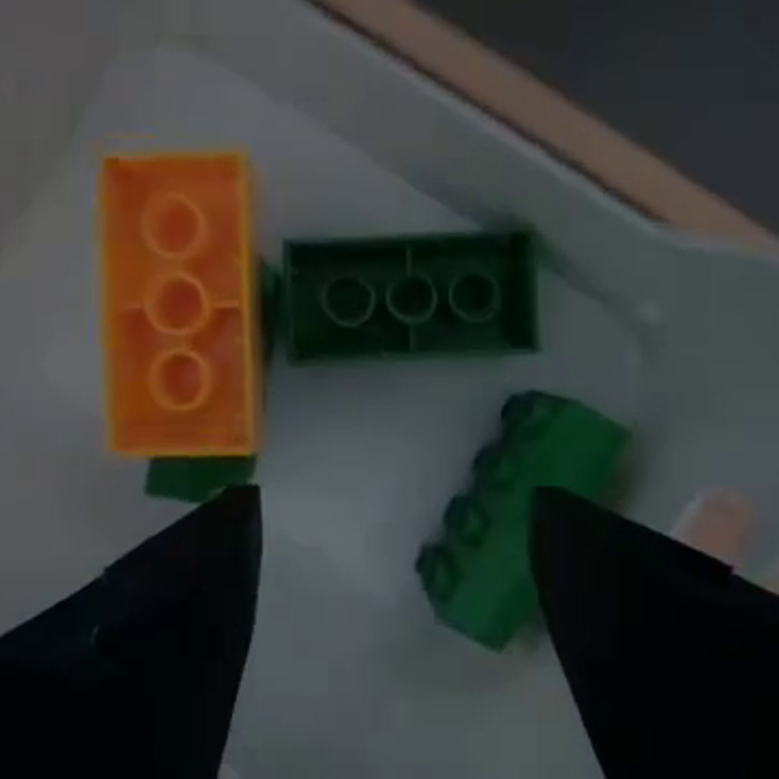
Query: Does a tool sliding straight from the orange studded plastic brick at (x=181, y=270) to the green block at (x=398, y=296) move toward the image's left edge?
Result: no
Query: To push the orange studded plastic brick at (x=181, y=270) aside, should the gripper travel along the right or left part of the frame?
Result: left
